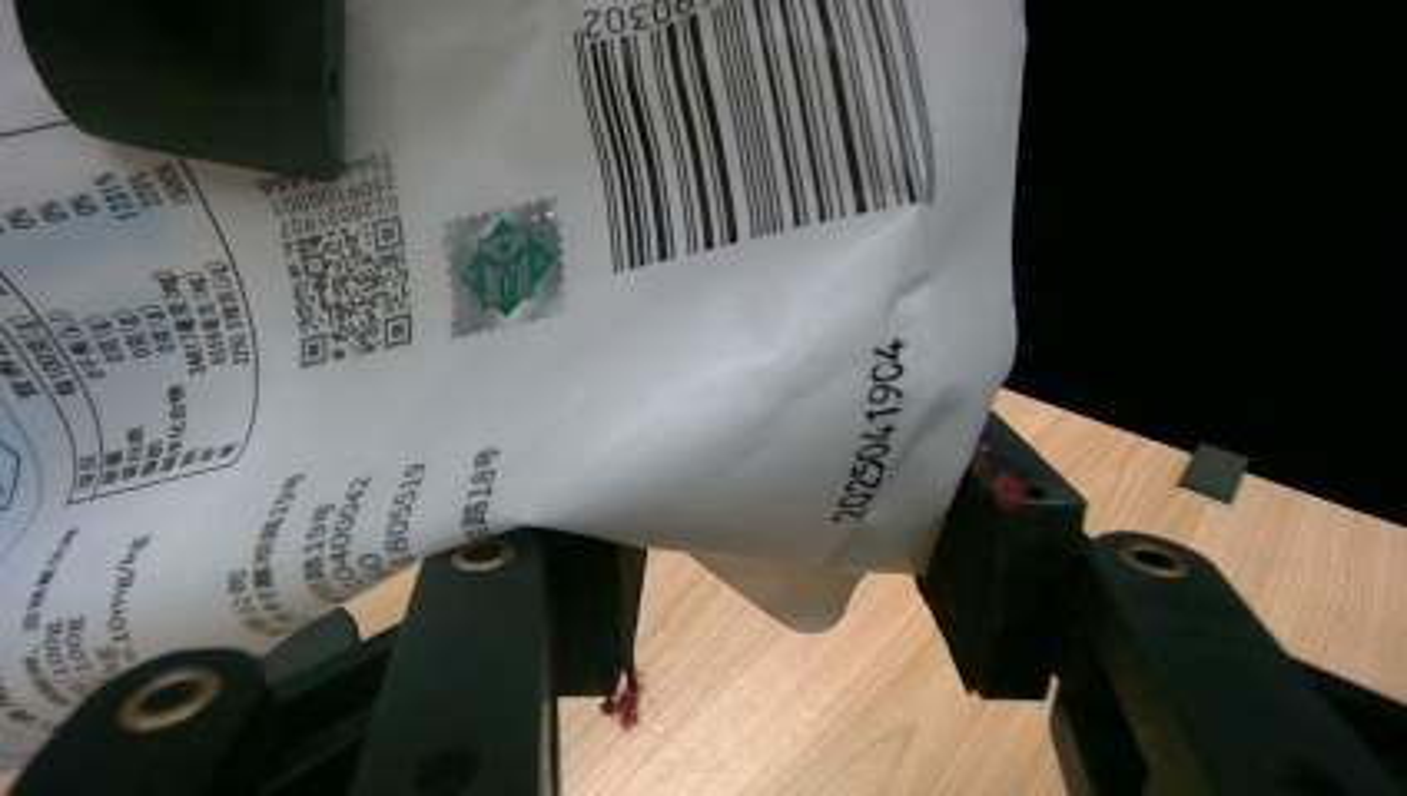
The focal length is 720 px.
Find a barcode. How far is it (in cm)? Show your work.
Location: (758, 111)
Endpoints: (599, 149), (917, 79)
Span in pixels = √((917 - 599)² + (149 - 79)²) = 326 px
Physical span ≈ 2.8 cm
Depth = focal length · physical span / span in pixels = 720 · 2.8 / 326 = 6.2 cm
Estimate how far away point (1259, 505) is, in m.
0.306
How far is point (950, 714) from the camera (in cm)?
21.6
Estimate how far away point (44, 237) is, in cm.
6.8
